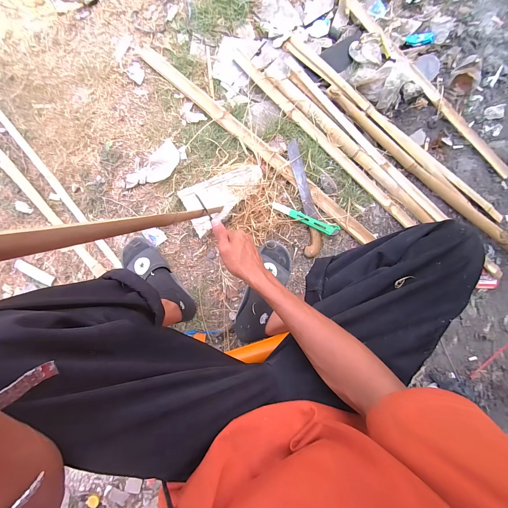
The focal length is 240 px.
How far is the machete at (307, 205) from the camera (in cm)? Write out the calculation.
Endpoints: (295, 139), (314, 257)
True size ≈ 32.9 cm
Size in the image = √((314 − 295)² + (257 − 139)²) = 120 px
Depth = focal length × true size ÷ size in the image = 240 × 32.9 ÷ 120 = 65.8 cm
